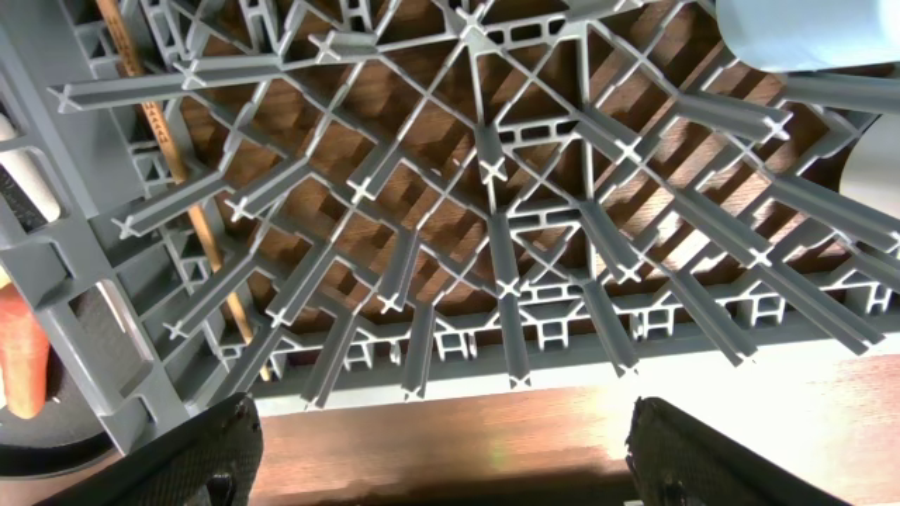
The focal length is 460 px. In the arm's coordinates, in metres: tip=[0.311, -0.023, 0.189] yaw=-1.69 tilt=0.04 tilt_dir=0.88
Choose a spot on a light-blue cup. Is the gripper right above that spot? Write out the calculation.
Light-blue cup: at (816, 21)
Spot straight below the gripper: (459, 184)
Offset right in the image: about 0.127 m
Offset up in the image: about 0.083 m
Image right, in the arm's axes = (cos(yaw), sin(yaw)) = (cos(-1.69), sin(-1.69)) = (-0.119, -0.993)
Image up, in the arm's axes = (-sin(yaw), cos(yaw)) = (0.993, -0.119)
Move = offset right * image right + offset up * image up = 0.127 * (-0.119, -0.993) + 0.083 * (0.993, -0.119) = (0.067, -0.136) m
New position = tip + move = (0.311, -0.023) + (0.067, -0.136) = (0.378, -0.159) m
Distance to move = sqrt(0.067^2 + (-0.136)^2) = 0.152 m
Lined up (within 0.02 m)? 0.152 >= 0.02, so no
